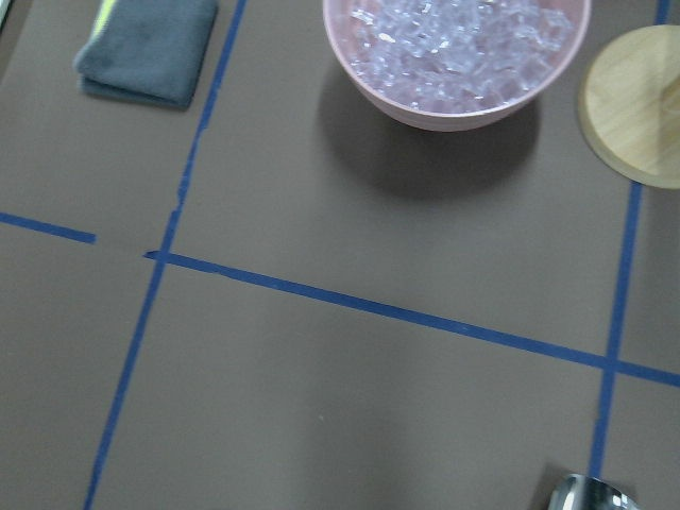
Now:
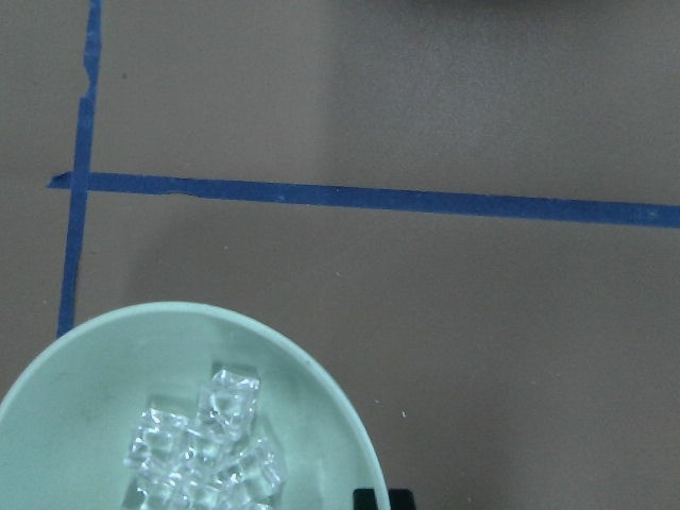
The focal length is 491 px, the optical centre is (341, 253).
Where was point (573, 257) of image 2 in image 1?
[423, 343]
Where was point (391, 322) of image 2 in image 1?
[323, 364]
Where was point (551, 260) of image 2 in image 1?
[412, 343]
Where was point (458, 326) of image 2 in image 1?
[358, 372]
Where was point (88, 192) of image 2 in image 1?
[166, 264]
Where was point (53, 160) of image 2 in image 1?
[149, 242]
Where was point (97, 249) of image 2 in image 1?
[164, 297]
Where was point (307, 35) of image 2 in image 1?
[304, 201]
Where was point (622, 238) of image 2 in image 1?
[449, 337]
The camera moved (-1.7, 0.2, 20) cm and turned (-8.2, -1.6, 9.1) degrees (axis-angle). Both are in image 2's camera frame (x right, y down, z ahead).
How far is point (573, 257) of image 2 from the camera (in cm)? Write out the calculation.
In image 1: (423, 343)
Lens distortion: small
Without the rotation = (423, 343) rotated by (8.2, 1.6, -9.1) degrees = (443, 257)
Parallax in x = 443 − 573 = -130 px
Pixels from centre = 443 − 341 = 102 px
Depth = (focal length × move right − pixels from centre × move ahead) / parallax = (491 × (-1.7) − 102 × 20) / (-130) = (-834.7 − 2040) / (-130) = -2874.7 / (-130) = 22.1 cm
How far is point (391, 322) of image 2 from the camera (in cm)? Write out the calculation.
In image 1: (323, 364)
Lens distortion: small
Without the rotation = (323, 364) rotated by (8.2, 1.6, -9.1) degrees = (349, 293)
Parallax in x = 349 − 391 = -42 px
Pixels from centre = 349 − 341 = 8 px
Depth = (focal length × move right − pixels from centre × move ahead) / parallax = (491 × (-1.7) − 8 × 20) / (-42) = (-834.7 − 160) / (-42) = -994.7 / (-42) = 23.7 cm
